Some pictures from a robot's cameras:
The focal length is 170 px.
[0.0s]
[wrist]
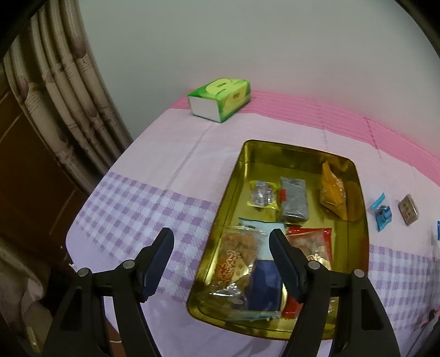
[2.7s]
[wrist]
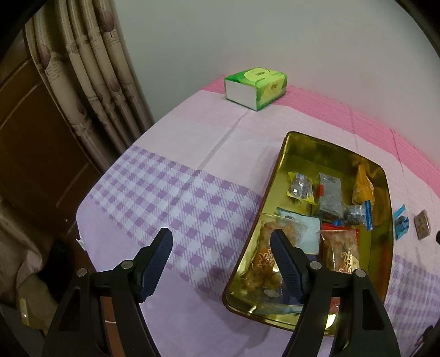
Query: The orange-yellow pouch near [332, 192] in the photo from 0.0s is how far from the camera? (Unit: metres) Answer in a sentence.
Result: I'd estimate 0.192 m.
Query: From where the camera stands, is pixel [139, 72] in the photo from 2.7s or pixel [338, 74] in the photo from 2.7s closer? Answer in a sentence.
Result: The closer one is pixel [338, 74] in the photo from 2.7s.
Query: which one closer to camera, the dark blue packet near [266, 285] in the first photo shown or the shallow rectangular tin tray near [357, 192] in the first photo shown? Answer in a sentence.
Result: The closer one is the dark blue packet.
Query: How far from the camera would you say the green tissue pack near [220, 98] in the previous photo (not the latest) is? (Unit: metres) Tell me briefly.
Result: About 0.318 m.
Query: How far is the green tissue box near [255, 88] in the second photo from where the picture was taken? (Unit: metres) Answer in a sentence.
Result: It's roughly 0.295 m from the lens.
